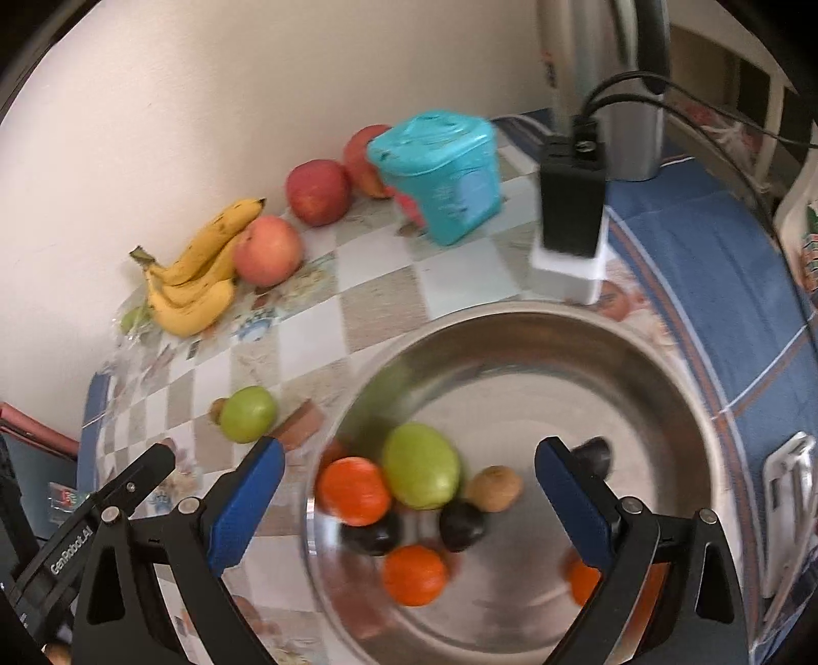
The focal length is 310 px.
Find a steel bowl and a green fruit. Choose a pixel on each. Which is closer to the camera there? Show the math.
Steel bowl: at (501, 377), depth: about 18.0 cm
Green fruit: at (422, 465), depth: about 14.6 cm
Compare the depths: 14.6 < 18.0
Closer to the camera: green fruit
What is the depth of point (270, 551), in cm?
18.5
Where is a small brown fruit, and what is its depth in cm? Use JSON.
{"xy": [495, 488], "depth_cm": 14.1}
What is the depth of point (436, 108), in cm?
29.3
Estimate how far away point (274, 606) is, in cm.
16.4
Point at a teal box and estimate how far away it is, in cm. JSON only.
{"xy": [438, 158], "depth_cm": 17.0}
